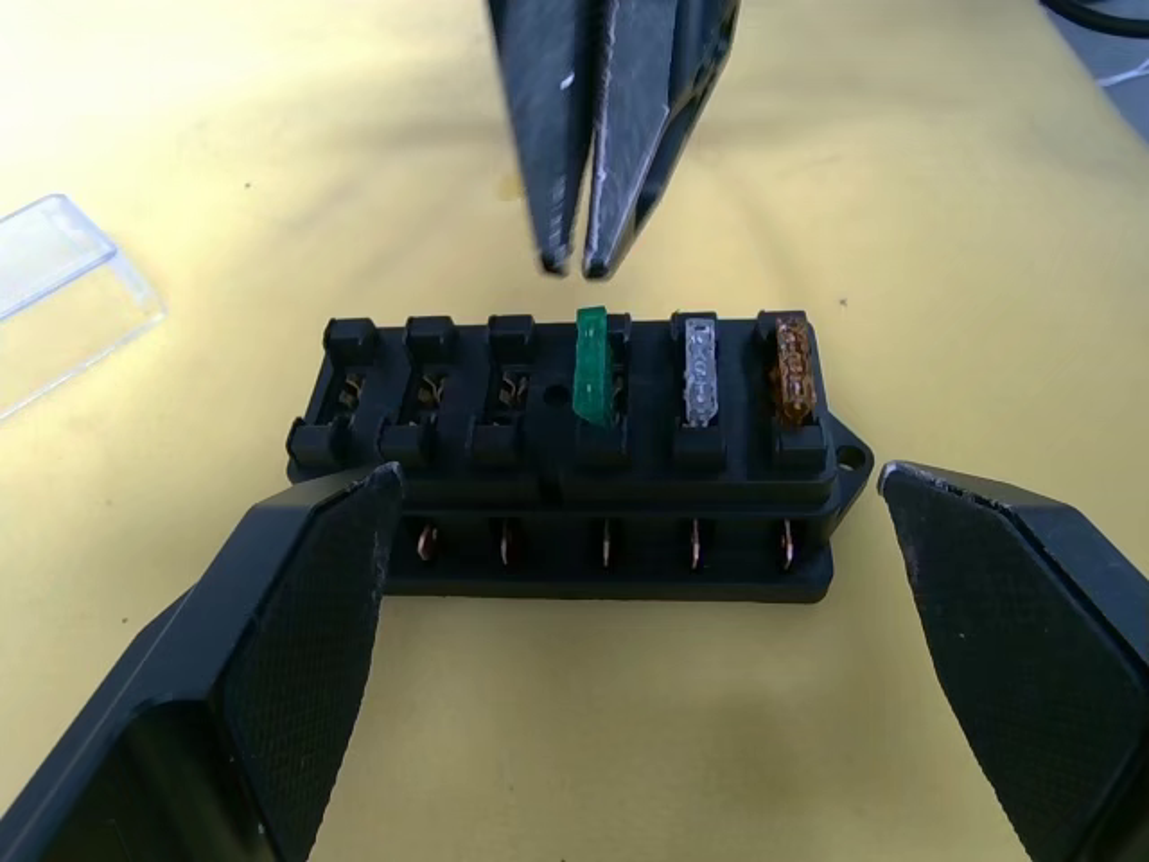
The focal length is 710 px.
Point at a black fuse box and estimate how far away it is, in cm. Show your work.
Location: (532, 501)
Edges: (289, 457), (871, 457)
Size in pixels = 871 − 289 = 582 px
Real size ≈ 10.2 cm
Depth = focal length × real size ÷ size in pixels = 710 × 10.2 ÷ 582 = 12.4 cm
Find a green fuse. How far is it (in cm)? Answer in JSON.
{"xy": [593, 351], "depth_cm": 11.3}
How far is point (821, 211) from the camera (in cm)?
17.9
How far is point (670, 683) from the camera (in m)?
0.118
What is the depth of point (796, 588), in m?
0.115
